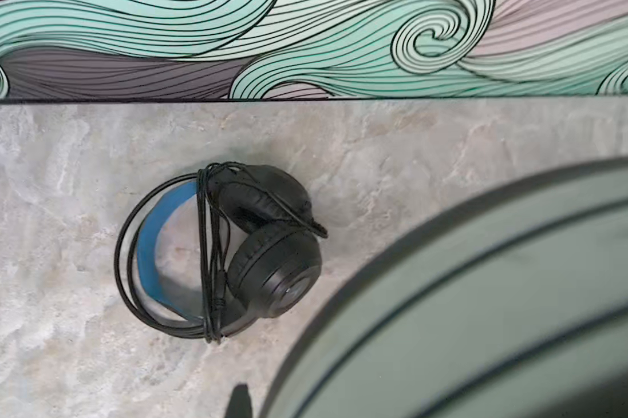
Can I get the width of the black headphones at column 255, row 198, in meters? 0.235 meters
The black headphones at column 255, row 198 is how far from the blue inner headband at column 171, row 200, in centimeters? 12.2 centimeters
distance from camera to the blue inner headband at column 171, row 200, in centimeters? 45.8 centimeters
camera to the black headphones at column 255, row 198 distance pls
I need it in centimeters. 38.8 centimeters
